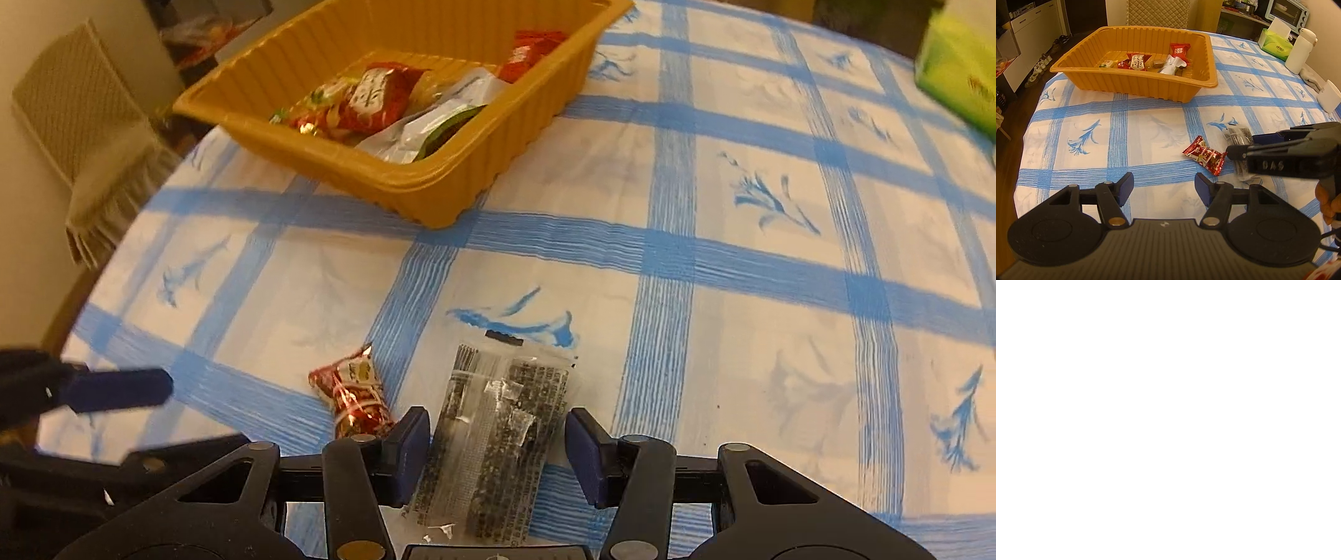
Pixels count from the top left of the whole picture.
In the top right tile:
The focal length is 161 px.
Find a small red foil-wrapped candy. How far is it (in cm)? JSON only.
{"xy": [1204, 156], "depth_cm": 19.7}
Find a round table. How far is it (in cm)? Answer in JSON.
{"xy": [1146, 133], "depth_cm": 22.5}
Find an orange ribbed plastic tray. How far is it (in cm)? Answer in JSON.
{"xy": [1134, 84], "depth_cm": 23.3}
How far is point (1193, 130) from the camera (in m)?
0.233
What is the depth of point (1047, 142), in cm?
20.6
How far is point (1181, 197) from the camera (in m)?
0.179
